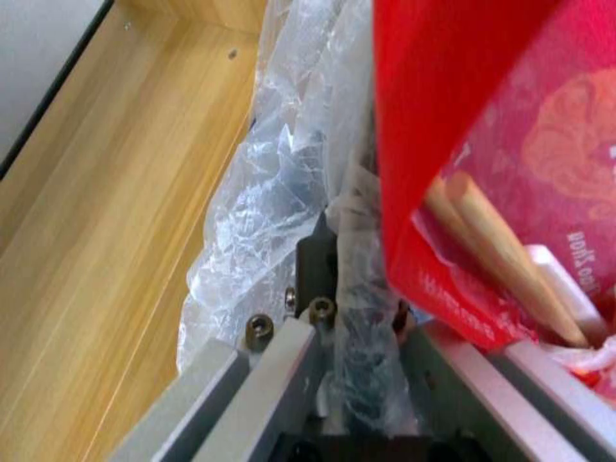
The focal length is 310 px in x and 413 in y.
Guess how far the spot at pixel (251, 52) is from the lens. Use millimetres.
434 millimetres
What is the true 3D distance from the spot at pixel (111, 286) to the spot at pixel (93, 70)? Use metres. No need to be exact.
0.31 metres
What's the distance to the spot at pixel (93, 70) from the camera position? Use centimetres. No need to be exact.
51 centimetres
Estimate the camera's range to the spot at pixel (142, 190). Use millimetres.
401 millimetres
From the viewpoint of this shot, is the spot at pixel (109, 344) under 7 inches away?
no
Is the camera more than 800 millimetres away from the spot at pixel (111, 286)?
no
